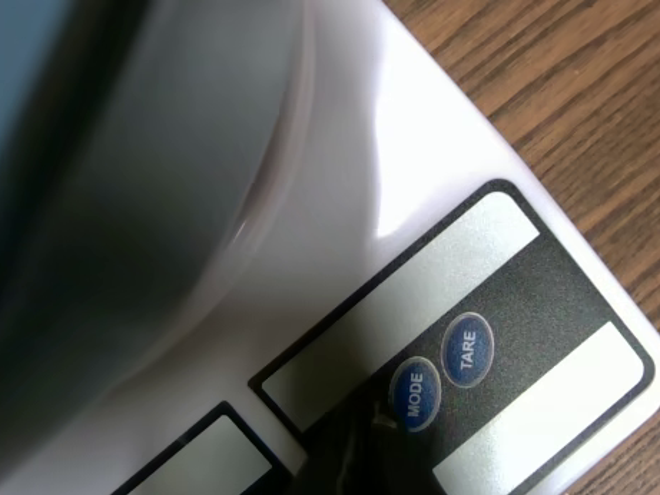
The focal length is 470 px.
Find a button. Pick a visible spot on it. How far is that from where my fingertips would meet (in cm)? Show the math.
Where the fingertips would meet: pixel (367, 423), depth ≈ 9.5 cm
Button: pixel (467, 345), depth ≈ 9.6 cm
Ahead = object depth - fingertip depth = 9.6 - 9.5 = 0.1 cm
Right of the fingertips ≈ 2.1 cm
Down from the fingertips ≈ -1.6 cm
Straight-line distance = sqrt(ahead^2 + right^2 + down^2) = sqrt(0.1^2 + 2.1^2 + (-1.6)^2) = 2.6 cm
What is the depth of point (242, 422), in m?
0.095
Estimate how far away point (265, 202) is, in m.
0.097
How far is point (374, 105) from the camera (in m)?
0.097
